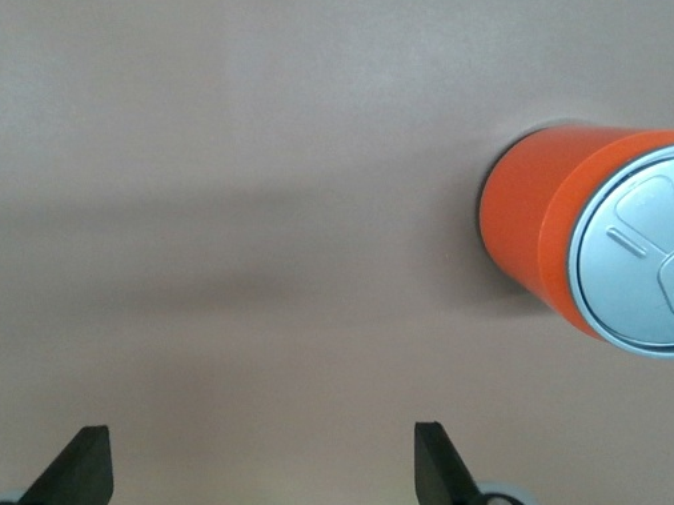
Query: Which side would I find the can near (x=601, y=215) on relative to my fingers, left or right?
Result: right
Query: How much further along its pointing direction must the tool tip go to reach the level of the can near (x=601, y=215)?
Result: 8.5 inches
